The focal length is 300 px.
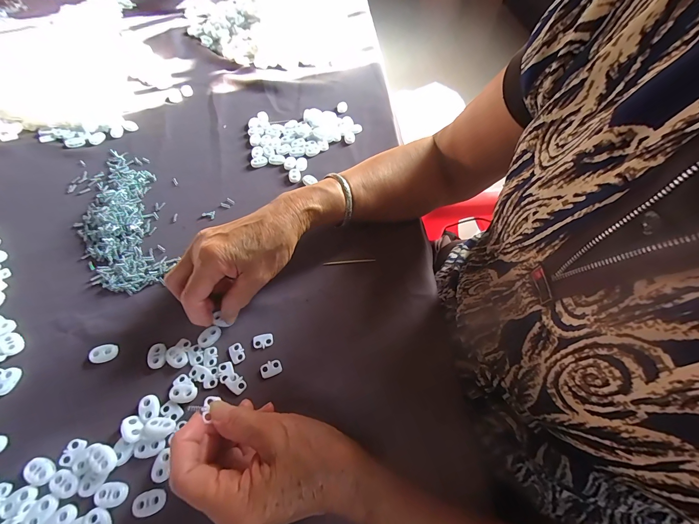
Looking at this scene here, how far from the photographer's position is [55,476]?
0.233m

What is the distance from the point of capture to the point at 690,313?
13.1 cm

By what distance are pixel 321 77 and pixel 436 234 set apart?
35.1 cm

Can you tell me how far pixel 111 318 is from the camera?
299 mm

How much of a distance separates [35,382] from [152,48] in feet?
1.921

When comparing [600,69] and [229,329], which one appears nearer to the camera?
[600,69]

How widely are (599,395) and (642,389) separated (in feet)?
0.075

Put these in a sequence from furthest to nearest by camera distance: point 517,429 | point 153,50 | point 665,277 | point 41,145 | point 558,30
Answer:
point 153,50 > point 41,145 > point 517,429 > point 558,30 > point 665,277

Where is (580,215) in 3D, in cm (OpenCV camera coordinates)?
(14.0, -2.8, 18.4)

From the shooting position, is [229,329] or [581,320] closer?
[581,320]

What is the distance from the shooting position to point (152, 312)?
30.4 centimetres

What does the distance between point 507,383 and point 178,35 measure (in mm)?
812

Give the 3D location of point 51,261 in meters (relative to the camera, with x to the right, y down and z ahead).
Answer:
(-0.326, 0.000, 0.333)

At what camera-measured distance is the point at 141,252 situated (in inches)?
13.50

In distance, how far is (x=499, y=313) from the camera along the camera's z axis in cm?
25.1

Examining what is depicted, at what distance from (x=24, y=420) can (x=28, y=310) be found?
108mm

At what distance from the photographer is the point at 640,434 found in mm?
153

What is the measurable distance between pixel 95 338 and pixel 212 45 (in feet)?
1.862

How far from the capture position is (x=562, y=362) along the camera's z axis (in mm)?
189

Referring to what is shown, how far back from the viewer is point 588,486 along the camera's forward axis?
0.248 m

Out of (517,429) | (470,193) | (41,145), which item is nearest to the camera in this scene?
(517,429)

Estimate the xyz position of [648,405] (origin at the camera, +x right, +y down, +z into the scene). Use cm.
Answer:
(14.4, 6.9, 14.6)

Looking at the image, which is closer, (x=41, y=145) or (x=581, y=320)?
(x=581, y=320)
